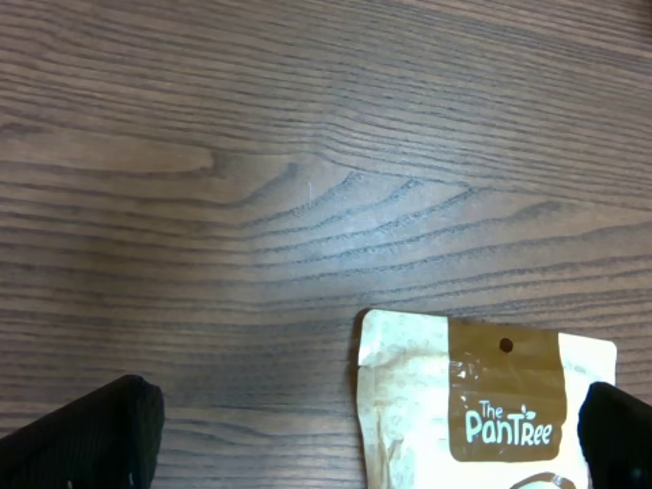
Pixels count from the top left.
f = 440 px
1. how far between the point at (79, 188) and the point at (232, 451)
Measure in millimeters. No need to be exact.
142 millimeters
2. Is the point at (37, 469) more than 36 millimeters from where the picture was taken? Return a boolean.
true
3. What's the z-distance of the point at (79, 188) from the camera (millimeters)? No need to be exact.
208 millimeters
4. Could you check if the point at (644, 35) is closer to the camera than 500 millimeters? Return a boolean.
true
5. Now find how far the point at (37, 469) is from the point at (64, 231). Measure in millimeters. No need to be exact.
163 millimeters
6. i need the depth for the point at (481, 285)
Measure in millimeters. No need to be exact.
231 millimeters
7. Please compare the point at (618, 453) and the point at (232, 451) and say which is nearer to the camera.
the point at (618, 453)
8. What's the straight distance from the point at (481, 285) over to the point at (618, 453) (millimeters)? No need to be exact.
157 millimeters
